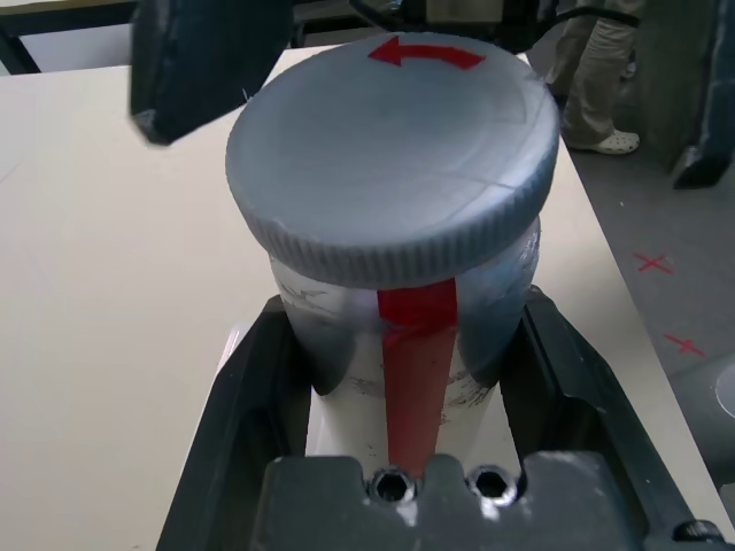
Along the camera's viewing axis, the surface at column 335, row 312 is 8 centimetres out.
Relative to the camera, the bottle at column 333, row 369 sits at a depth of 10 centimetres.
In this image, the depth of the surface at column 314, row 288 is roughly 8 centimetres.
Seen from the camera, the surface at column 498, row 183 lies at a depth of 7 centimetres.
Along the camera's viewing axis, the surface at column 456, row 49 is 9 centimetres out.
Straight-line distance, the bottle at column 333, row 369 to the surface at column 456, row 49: 7 centimetres.
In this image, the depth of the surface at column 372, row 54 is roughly 9 centimetres.
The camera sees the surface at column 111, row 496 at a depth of 25 centimetres.
